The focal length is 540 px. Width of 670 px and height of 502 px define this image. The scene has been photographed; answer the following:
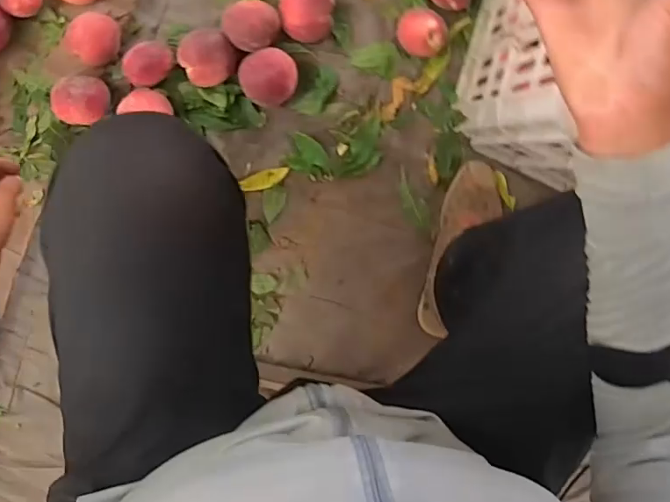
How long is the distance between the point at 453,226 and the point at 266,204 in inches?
10.18

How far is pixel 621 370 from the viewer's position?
289mm

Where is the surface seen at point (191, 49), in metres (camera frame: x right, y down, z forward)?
(-0.174, -0.249, 0.617)

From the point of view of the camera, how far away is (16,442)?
0.70m

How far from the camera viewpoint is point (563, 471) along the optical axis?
0.37 metres

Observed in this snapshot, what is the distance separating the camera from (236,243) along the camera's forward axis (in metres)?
0.37

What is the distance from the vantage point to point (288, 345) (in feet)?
2.46

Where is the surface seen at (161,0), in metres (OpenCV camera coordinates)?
(-0.227, -0.338, 0.644)

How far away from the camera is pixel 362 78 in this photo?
70.3 centimetres

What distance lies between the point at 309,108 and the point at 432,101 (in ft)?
0.58

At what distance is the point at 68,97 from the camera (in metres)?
0.59

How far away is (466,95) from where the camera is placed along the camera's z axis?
0.72 meters

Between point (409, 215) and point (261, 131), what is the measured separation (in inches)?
9.30

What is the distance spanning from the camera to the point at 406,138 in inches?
28.69

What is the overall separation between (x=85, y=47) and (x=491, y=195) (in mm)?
584

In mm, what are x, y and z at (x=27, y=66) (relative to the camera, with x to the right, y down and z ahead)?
(-422, -250, 625)
